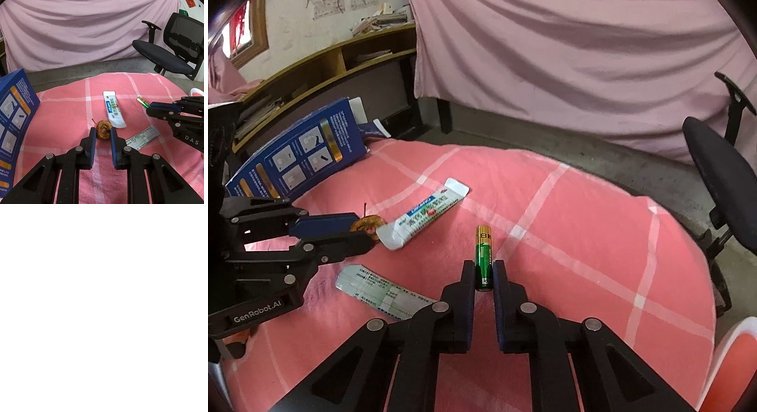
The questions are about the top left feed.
The camera sees the spot at pixel (54, 157) at a depth of 6.0cm.
The brown dried fruit core at (103, 131) is at a depth of 12.1cm.
The pink drape at (78, 31) has a depth from the camera of 63.7cm.
The range from the camera to the black office chair at (165, 57) is 43.3cm.
Measured in 3D, the distance from the pink drape at (78, 31) to the brown dried fruit core at (103, 131) is 84.2cm.
